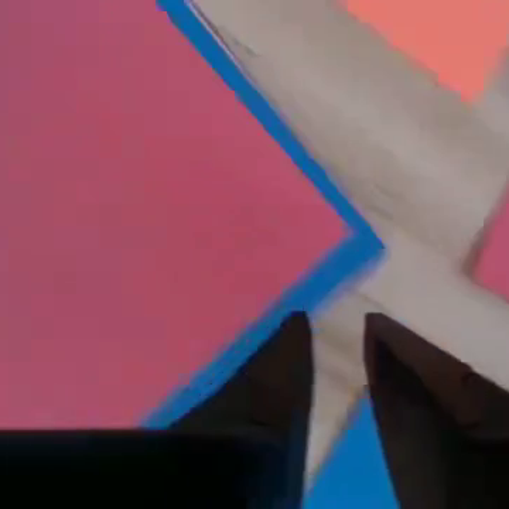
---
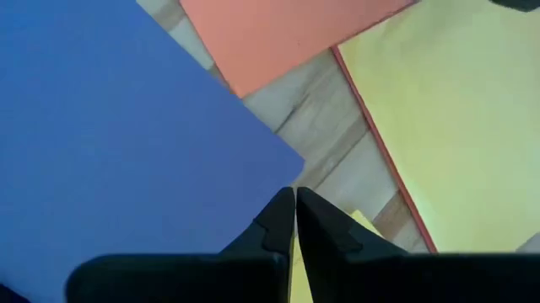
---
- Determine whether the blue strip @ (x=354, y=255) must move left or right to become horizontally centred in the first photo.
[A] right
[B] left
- [B] left
